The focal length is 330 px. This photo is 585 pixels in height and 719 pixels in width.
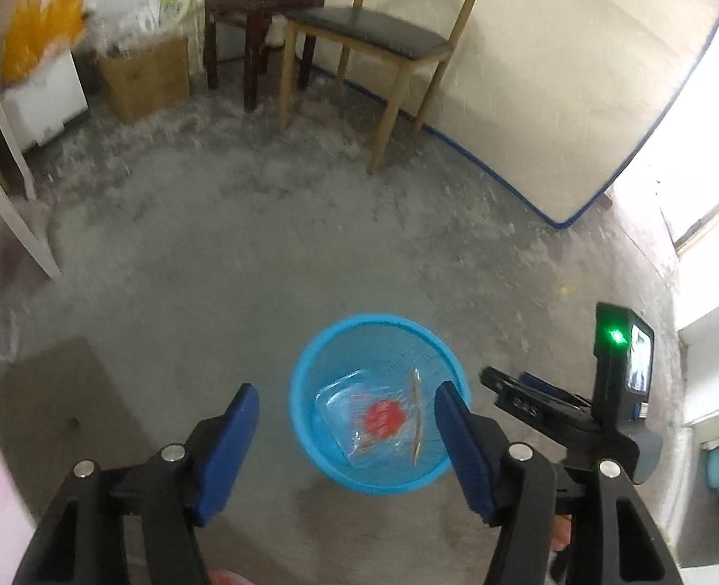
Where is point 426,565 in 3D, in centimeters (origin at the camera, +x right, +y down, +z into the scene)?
(14.2, 54.4, 48.1)

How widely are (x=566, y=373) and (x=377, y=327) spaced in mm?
655

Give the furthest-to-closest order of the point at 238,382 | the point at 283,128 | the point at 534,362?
the point at 283,128
the point at 534,362
the point at 238,382

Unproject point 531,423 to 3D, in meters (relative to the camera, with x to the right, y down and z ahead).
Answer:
(0.120, 0.089, 0.193)

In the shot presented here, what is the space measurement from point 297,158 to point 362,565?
1.05 metres

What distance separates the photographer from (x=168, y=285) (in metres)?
0.65

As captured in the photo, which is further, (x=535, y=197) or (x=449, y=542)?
(x=535, y=197)

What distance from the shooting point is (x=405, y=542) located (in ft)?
1.65

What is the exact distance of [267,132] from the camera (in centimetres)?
96.0

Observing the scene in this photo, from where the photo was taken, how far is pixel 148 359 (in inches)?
22.26

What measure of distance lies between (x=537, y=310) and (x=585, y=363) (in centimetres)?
24.0

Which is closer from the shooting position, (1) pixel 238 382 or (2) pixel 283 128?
(1) pixel 238 382

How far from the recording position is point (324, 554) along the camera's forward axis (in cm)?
46.5

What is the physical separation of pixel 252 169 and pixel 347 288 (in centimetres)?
46.2

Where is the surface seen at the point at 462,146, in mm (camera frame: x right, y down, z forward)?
(389, -552, 1114)

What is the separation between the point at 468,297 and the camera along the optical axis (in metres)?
0.81

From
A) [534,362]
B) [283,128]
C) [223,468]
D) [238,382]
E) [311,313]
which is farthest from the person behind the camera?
[283,128]

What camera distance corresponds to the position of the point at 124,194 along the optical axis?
2.423ft

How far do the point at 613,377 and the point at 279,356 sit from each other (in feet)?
1.91

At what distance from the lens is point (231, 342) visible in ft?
2.06

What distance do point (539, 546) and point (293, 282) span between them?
707mm

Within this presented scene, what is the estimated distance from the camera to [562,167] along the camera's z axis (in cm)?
91.9

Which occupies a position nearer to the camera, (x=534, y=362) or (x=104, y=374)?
(x=104, y=374)
